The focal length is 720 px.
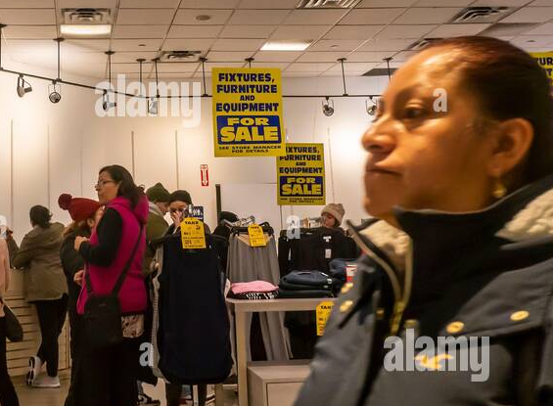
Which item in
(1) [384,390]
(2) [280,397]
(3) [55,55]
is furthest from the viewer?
(3) [55,55]

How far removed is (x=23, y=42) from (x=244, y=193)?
4.42 metres

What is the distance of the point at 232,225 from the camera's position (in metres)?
5.71

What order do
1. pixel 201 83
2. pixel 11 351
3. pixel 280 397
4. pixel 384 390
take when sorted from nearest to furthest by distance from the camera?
1. pixel 384 390
2. pixel 280 397
3. pixel 11 351
4. pixel 201 83

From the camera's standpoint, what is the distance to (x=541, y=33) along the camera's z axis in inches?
358

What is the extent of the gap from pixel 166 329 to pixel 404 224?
2805 mm

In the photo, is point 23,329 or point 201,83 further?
point 201,83

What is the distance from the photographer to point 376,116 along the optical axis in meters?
1.76

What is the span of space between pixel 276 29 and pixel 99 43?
2.16 m

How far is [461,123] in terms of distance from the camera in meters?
1.64

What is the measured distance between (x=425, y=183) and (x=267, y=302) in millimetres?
2543

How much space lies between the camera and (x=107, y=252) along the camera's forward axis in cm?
386

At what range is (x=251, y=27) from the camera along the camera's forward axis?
827 cm

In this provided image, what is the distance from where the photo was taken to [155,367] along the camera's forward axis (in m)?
4.35

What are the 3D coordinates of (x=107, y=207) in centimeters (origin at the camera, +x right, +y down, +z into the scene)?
(-94, 3, 389)

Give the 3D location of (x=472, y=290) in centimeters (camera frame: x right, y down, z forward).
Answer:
(35, 16, 144)

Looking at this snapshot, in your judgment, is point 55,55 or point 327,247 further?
point 55,55

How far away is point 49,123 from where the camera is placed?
912 cm

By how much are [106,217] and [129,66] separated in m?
6.29

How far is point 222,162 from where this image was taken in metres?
11.3

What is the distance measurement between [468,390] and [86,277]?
3.05 meters

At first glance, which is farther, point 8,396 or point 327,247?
point 327,247

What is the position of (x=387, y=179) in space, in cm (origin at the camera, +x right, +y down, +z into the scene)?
(24, -6, 169)
